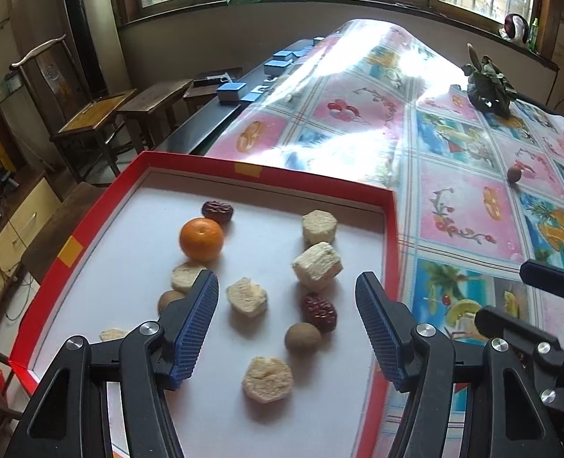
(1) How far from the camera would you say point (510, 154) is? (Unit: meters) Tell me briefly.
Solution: Close to 0.299m.
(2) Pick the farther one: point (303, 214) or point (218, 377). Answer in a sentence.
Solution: Point (303, 214) is further.
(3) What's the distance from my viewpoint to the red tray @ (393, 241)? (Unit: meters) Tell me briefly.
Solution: Close to 0.193m.
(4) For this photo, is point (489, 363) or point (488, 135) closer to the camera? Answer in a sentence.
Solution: Point (489, 363) sits closer.
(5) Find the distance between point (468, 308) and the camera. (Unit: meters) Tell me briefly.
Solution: 0.177m or so.
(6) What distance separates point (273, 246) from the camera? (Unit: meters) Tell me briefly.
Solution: 0.214m, roughly.
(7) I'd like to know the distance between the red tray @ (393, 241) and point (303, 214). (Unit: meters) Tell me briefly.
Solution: Looks like 0.082m.
